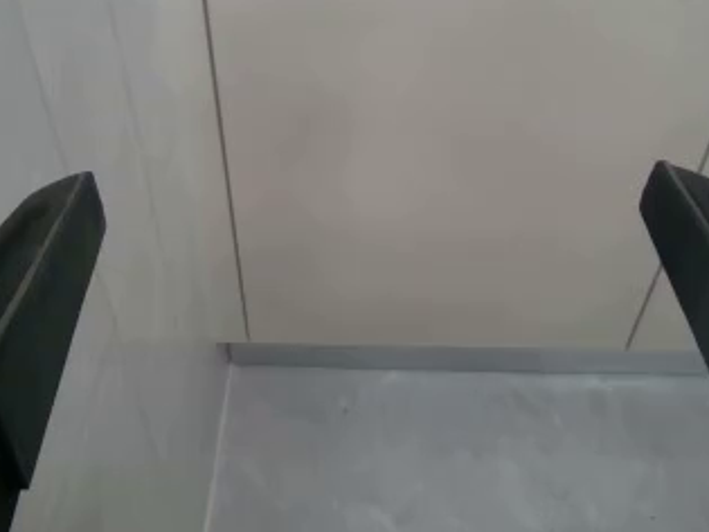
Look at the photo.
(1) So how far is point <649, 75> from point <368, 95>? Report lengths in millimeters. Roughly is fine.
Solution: around 207 millimetres
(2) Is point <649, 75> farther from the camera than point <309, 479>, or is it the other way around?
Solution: point <309, 479>
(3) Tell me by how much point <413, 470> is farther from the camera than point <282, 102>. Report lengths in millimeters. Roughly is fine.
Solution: around 246 millimetres
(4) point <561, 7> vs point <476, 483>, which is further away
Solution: point <476, 483>
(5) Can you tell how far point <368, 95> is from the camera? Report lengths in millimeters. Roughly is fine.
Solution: around 545 millimetres
